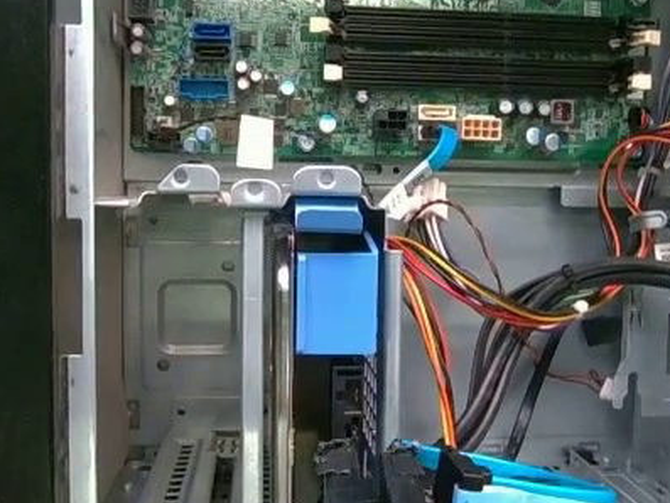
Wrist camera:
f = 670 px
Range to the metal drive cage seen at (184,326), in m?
Around 0.322 metres
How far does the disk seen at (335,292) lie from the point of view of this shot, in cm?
Around 17.1 centimetres
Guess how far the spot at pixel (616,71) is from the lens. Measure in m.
Around 0.310 metres
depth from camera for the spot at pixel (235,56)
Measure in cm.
Around 29.8 centimetres
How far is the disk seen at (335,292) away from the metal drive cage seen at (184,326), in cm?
Around 16.9 centimetres
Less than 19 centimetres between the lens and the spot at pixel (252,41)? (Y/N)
N
